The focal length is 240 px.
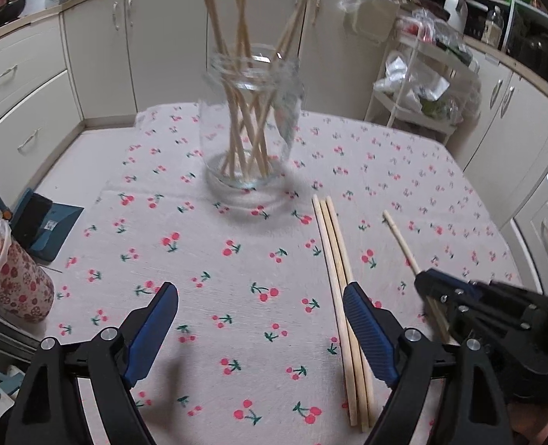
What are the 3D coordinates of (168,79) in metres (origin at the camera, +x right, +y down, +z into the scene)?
(-0.458, -0.640, 0.849)

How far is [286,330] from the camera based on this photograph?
0.15 m

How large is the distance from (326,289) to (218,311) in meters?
0.08

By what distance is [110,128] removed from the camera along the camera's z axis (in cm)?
105.6

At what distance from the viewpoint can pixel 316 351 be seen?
0.477ft

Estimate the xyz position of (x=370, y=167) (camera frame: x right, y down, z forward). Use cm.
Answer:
(13.1, -7.4, 30.1)

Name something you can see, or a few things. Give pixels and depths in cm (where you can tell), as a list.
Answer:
- cherry-print tablecloth (222, 264): 18.1 cm
- dark blue dustpan (47, 225)
- clear glass jar (251, 124)
- chopstick (401, 240): 22.6 cm

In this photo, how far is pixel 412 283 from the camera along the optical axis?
194mm

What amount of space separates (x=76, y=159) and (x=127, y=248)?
3.879ft

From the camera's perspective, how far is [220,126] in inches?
7.12

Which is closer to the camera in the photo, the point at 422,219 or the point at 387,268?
the point at 387,268

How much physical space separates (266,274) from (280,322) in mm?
40

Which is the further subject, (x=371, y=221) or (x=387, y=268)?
(x=371, y=221)

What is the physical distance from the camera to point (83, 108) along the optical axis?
3.083 feet

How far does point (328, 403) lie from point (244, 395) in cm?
5.6

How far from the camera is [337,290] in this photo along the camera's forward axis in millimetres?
175

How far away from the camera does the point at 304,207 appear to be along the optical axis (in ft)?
0.77

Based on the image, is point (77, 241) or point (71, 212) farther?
point (71, 212)
